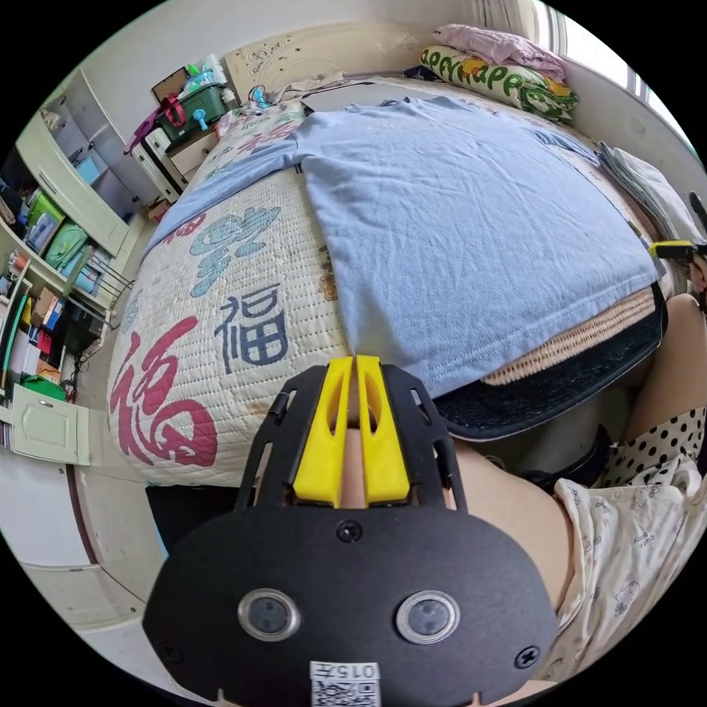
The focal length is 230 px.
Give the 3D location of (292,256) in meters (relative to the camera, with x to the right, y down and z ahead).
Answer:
(-0.078, -0.125, 0.270)

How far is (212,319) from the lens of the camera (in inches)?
9.69

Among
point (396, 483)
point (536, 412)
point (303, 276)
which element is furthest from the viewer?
point (303, 276)

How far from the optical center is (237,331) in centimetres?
23.6

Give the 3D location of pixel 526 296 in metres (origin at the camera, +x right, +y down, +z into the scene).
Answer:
(0.175, -0.058, 0.184)

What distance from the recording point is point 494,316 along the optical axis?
0.18 m

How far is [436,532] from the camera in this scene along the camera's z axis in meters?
0.04

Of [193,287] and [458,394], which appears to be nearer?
[458,394]

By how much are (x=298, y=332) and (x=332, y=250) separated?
106 mm

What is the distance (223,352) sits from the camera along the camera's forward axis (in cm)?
22.9

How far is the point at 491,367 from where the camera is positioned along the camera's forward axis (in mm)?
180

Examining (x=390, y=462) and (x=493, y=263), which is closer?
(x=390, y=462)

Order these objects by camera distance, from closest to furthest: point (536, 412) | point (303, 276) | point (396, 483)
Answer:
point (396, 483), point (536, 412), point (303, 276)

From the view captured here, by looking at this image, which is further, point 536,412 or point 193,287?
point 193,287

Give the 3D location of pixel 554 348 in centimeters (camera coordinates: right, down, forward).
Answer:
(21.4, -0.6, 18.3)

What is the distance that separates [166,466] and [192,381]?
0.15 meters

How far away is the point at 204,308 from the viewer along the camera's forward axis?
0.841 feet

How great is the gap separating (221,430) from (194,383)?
0.06 meters

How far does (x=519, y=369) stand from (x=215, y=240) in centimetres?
48.6

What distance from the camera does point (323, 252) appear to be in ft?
0.87

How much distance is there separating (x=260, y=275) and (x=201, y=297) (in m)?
0.10

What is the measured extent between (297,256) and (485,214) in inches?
9.81

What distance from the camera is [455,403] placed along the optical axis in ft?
0.63
